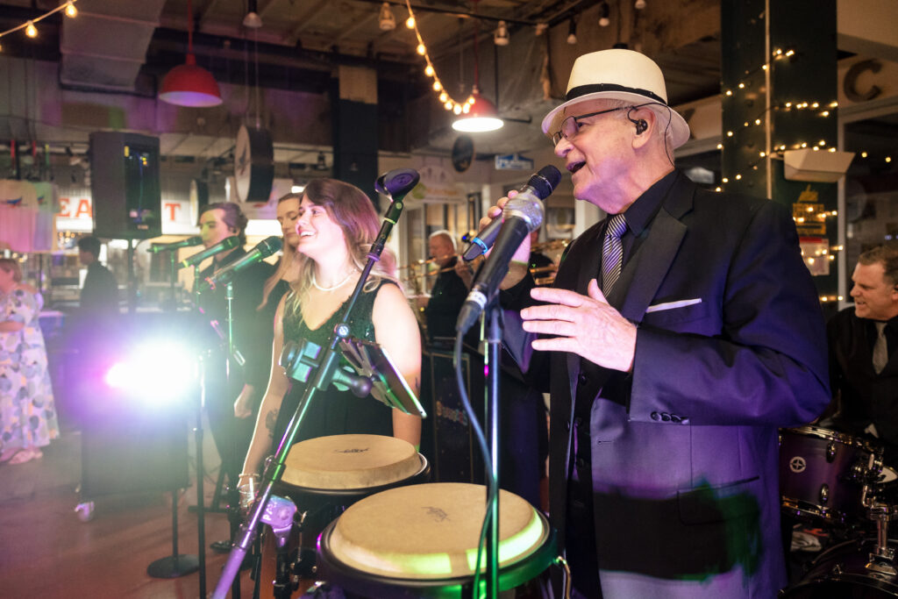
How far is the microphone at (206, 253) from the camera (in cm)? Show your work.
Edge pixels: (179, 266), (239, 238)
Physical size parallel to the image plane ~ 32.3 cm
Apparent size = sqrt((239 - 179)**2 + (266 - 238)**2) = 66 px
Focal length ~ 620 px
Distance from the camera = focal length * physical size / apparent size = 620 * 32.3 / 66 = 303.4 cm
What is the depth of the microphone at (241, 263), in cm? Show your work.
Edge pixels: (200, 292), (281, 238)
Physical size parallel to the image plane ~ 41.5 cm
Apparent size = sqrt((281 - 200)**2 + (292 - 238)**2) = 97 px
Distance from the camera = focal length * physical size / apparent size = 620 * 41.5 / 97 = 265.3 cm
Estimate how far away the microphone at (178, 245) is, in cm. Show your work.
Edge pixels: (147, 249), (202, 240)
Physical size parallel to the image plane ~ 31.2 cm
Apparent size = sqrt((202 - 147)**2 + (249 - 240)**2) = 56 px
Distance from the camera = focal length * physical size / apparent size = 620 * 31.2 / 56 = 345.4 cm
